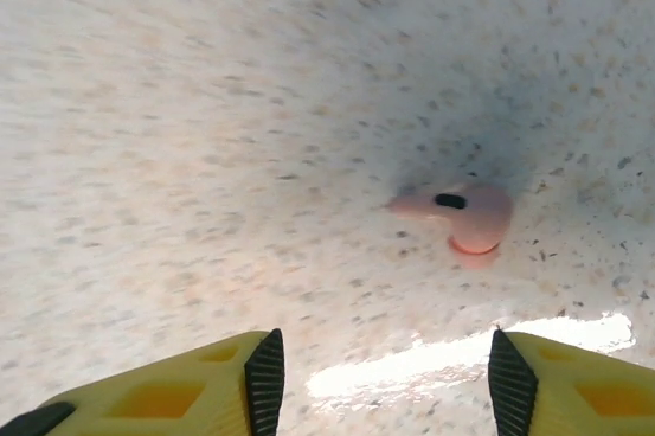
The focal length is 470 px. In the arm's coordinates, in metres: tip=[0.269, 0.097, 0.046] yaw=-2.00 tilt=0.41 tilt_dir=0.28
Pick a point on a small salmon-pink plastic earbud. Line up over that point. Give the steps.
Small salmon-pink plastic earbud: pixel (476, 212)
Where the gripper would land: (425, 282)
Error right in the picture ≈ 0.014 m
Error up in the picture ≈ 0.021 m
Picture right, in the arm's axes = (cos(yaw), sin(yaw)) = (cos(-2.00), sin(-2.00)) = (-0.416, -0.909)
Picture up, in the arm's axes = (-sin(yaw), cos(yaw)) = (0.909, -0.416)
Move = error right * picture right + error up * picture up = 0.014 * (-0.416, -0.909) + 0.021 * (0.909, -0.416) = (0.013, -0.021) m
Goal = tip + move = (0.269, 0.097) + (0.013, -0.021) = (0.282, 0.076) m
Length of the move = sqrt(0.013^2 + (-0.021)^2) = 0.025 m
Lined up before moving (within 0.02 m)? 0.025 >= 0.02, so no
